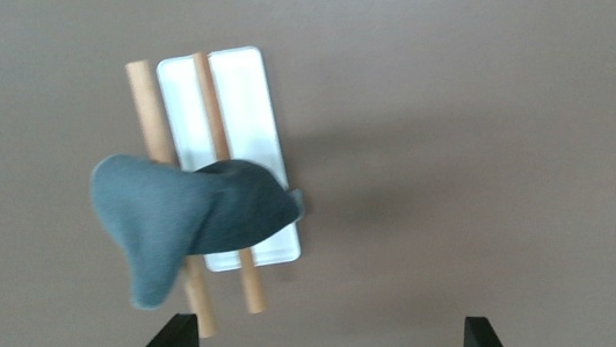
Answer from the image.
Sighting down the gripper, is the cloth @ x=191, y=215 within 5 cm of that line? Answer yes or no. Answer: no
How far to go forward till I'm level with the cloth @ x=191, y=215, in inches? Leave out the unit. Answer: 6.5
